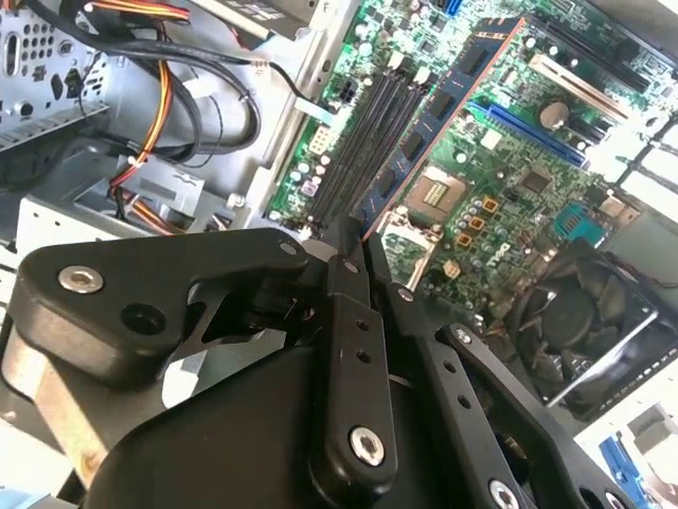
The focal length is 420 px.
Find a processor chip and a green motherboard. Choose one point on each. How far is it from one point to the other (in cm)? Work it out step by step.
Processor chip: at (436, 191), depth ≈ 34.8 cm
Green motherboard: at (514, 182), depth ≈ 34.3 cm
Gap across the image ≈ 6.3 cm
Depth gap = 34.8 - 34.3 = 0.5 cm
Total distance = √(gap across the image² + depth gap²) = √(6.3² + 0.5²) = 6.3 cm
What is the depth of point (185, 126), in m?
0.33
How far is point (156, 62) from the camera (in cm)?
28.3
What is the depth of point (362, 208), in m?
0.16
